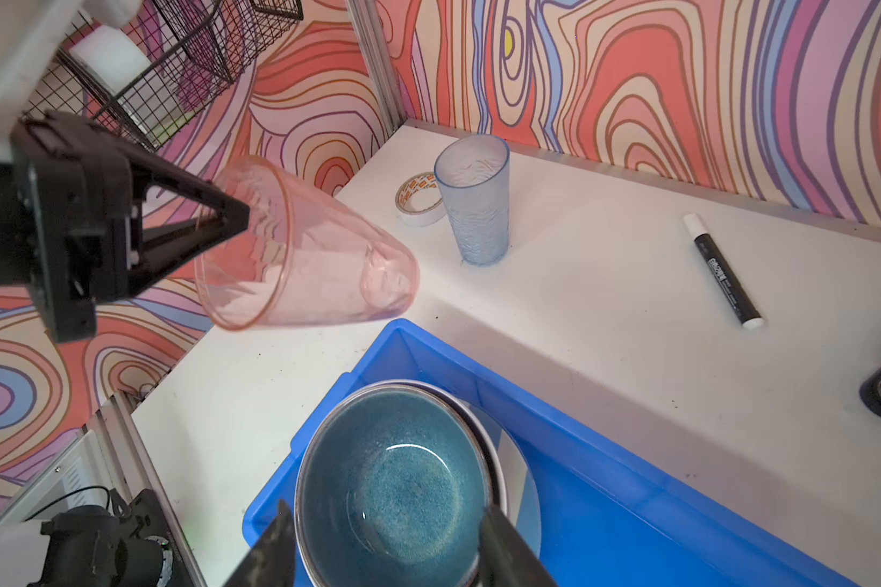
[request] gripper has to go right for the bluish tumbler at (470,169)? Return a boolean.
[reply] True
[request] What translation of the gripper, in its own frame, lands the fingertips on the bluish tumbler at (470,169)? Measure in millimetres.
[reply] In the gripper's own frame, the offset from the fingertips to the bluish tumbler at (470,169) is 110 mm to the right, 43 mm up and 421 mm forward.
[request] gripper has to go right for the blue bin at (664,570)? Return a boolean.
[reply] True
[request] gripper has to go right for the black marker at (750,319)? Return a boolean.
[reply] True
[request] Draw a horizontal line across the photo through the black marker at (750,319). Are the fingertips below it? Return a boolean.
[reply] True.
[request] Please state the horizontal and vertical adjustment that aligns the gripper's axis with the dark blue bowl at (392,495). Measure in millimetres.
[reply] The in-plane displacement from the gripper axis to the dark blue bowl at (392,495) amounts to 7 mm to the right and 168 mm down.
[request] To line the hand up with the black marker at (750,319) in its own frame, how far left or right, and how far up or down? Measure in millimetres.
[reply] The sideways and vertical offset from the gripper's axis to the black marker at (750,319) is 356 mm to the right and 68 mm down.
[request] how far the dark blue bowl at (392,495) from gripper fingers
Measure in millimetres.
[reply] Measured from the fingertips, the dark blue bowl at (392,495) is 222 mm away.
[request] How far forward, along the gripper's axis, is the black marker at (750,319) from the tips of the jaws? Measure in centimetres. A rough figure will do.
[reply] Only counting the approach direction, the black marker at (750,319) is forward of the fingertip plane by 25 cm.
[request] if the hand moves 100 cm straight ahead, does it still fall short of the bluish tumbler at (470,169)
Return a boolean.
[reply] False
